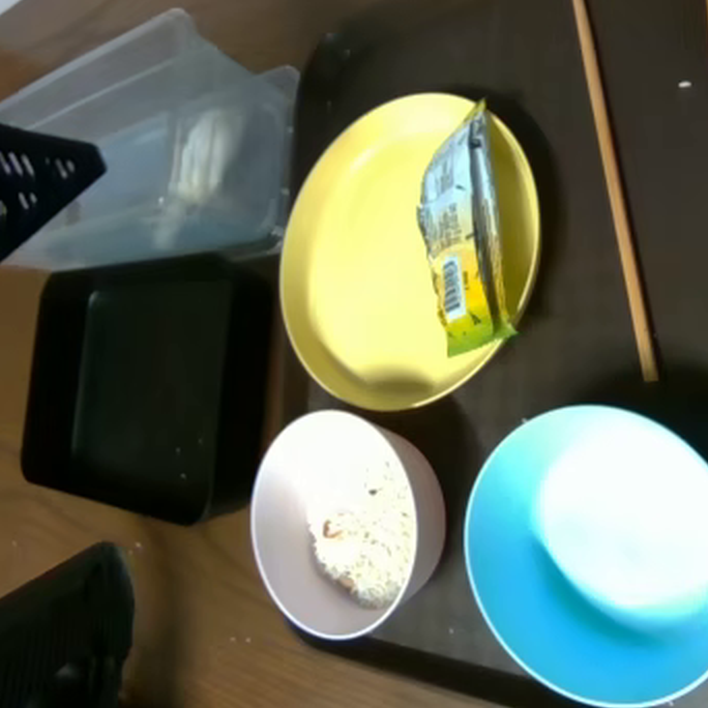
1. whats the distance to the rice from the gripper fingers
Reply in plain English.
My estimate: 29.9 cm.
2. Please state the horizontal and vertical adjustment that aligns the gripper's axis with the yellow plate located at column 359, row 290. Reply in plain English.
The in-plane displacement from the gripper axis to the yellow plate located at column 359, row 290 amounts to 3.4 cm left and 6.9 cm down.
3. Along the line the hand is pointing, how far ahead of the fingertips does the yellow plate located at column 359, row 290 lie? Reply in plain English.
Looks like 32.9 cm.
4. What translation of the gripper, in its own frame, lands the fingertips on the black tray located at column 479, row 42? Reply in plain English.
3.8 cm right, 7.4 cm up and 35.9 cm forward to reach the black tray located at column 479, row 42.
